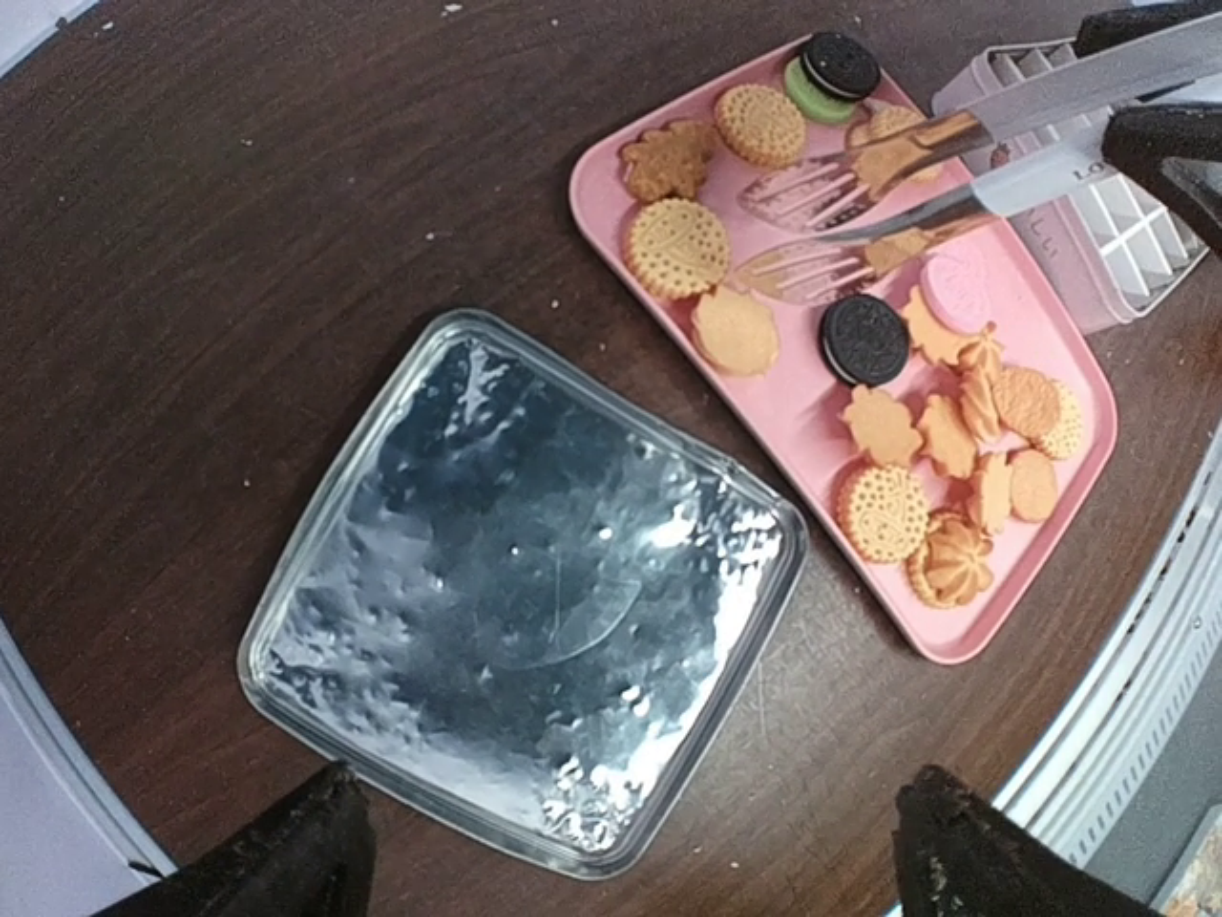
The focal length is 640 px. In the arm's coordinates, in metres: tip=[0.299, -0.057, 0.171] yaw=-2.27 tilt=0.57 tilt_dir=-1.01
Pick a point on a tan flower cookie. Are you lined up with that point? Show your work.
Tan flower cookie: pixel (875, 419)
Where the gripper would land: (556, 654)
Offset right in the picture ~ 0.139 m
Offset up in the picture ~ 0.100 m
Picture right, in the arm's axes = (cos(yaw), sin(yaw)) = (cos(-2.27), sin(-2.27)) = (-0.644, -0.765)
Picture up, in the arm's axes = (-sin(yaw), cos(yaw)) = (0.765, -0.644)
Move = offset right * picture right + offset up * picture up = 0.139 * (-0.644, -0.765) + 0.100 * (0.765, -0.644) = (-0.013, -0.171) m
Target = tip + move = (0.299, -0.057) + (-0.013, -0.171) = (0.286, -0.228) m
Distance to move = sqrt((-0.013)**2 + (-0.171)**2) = 0.171 m
Lined up (within 0.02 m)? 0.171 >= 0.02, so no
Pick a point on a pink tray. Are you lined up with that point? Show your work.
Pink tray: pixel (791, 405)
Where the gripper would land: (556, 654)
Offset right in the picture ~ 0.103 m
Offset up in the picture ~ 0.106 m
Picture right, in the arm's axes = (cos(yaw), sin(yaw)) = (cos(-2.27), sin(-2.27)) = (-0.644, -0.765)
Picture up, in the arm's axes = (-sin(yaw), cos(yaw)) = (0.765, -0.644)
Move = offset right * picture right + offset up * picture up = 0.103 * (-0.644, -0.765) + 0.106 * (0.765, -0.644) = (0.015, -0.147) m
Target = tip + move = (0.299, -0.057) + (0.015, -0.147) = (0.314, -0.204) m
Distance to move = sqrt(0.015**2 + (-0.147)**2) = 0.148 m
Lined up (within 0.02 m)? 0.148 >= 0.02, so no
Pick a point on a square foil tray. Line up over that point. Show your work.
Square foil tray: pixel (527, 593)
Where the gripper would land: (556, 654)
Offset right in the picture ~ -0.012 m
Offset up in the picture ~ 0.025 m
Picture right, in the arm's axes = (cos(yaw), sin(yaw)) = (cos(-2.27), sin(-2.27)) = (-0.644, -0.765)
Picture up, in the arm's axes = (-sin(yaw), cos(yaw)) = (0.765, -0.644)
Move = offset right * picture right + offset up * picture up = -0.012 * (-0.644, -0.765) + 0.025 * (0.765, -0.644) = (0.027, -0.007) m
Target = tip + move = (0.299, -0.057) + (0.027, -0.007) = (0.326, -0.064) m
Distance to move = sqrt(0.027**2 + (-0.007)**2) = 0.028 m
Already lined up (within 0.02 m)? 0.028 >= 0.02, so no
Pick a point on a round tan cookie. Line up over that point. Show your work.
Round tan cookie: pixel (760, 125)
Where the gripper would land: (556, 654)
Offset right in the picture ~ 0.092 m
Offset up in the picture ~ 0.248 m
Picture right, in the arm's axes = (cos(yaw), sin(yaw)) = (cos(-2.27), sin(-2.27)) = (-0.644, -0.765)
Picture up, in the arm's axes = (-sin(yaw), cos(yaw)) = (0.765, -0.644)
Move = offset right * picture right + offset up * picture up = 0.092 * (-0.644, -0.765) + 0.248 * (0.765, -0.644) = (0.130, -0.230) m
Target = tip + move = (0.299, -0.057) + (0.130, -0.230) = (0.429, -0.287) m
Distance to move = sqrt(0.130**2 + (-0.230)**2) = 0.264 m
Already lined up (within 0.02 m)? 0.264 >= 0.02, so no
